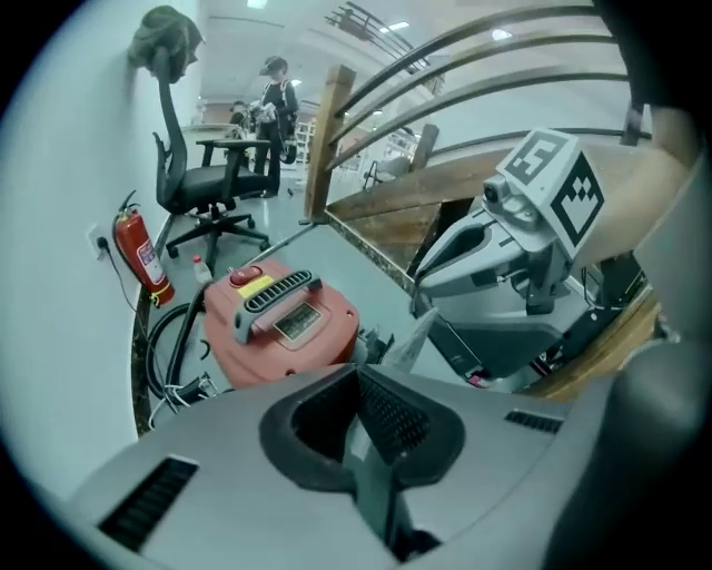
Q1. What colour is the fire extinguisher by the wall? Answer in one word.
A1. Red

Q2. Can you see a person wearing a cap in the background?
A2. Yes, in the background.

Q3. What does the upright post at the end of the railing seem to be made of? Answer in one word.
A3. Wood

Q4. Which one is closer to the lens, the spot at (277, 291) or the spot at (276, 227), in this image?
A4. the spot at (277, 291)

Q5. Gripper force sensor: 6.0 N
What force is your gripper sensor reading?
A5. My gripper force sensor reads 6.0 N.

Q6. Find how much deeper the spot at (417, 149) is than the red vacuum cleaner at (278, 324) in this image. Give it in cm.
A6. 152.7 centimetres

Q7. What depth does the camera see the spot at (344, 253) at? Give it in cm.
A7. 123.4 centimetres

